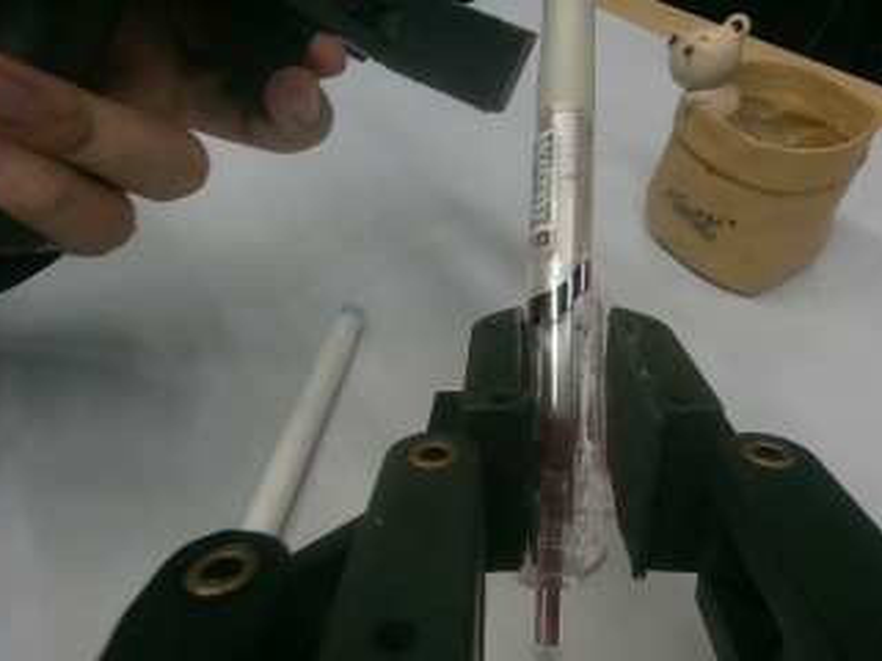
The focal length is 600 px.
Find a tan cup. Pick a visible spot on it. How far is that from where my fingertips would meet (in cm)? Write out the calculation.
Where the fingertips would meet: at (553, 364), depth: about 11.2 cm
Tan cup: at (756, 169), depth: about 23.0 cm
Forward = object depth - fingertip depth = 23.0 - 11.2 = 11.8 cm
Right of the fingertips: about 8.8 cm
Down from the fingertips: about -6.8 cm
Straight-line distance = sqrt(forward^2 + right^2 + down^2) = sqrt(11.8^2 + 8.8^2 + (-6.8)^2) = 16.2 cm
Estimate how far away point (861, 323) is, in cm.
26.2
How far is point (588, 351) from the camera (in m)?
0.091
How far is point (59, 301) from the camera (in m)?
0.284
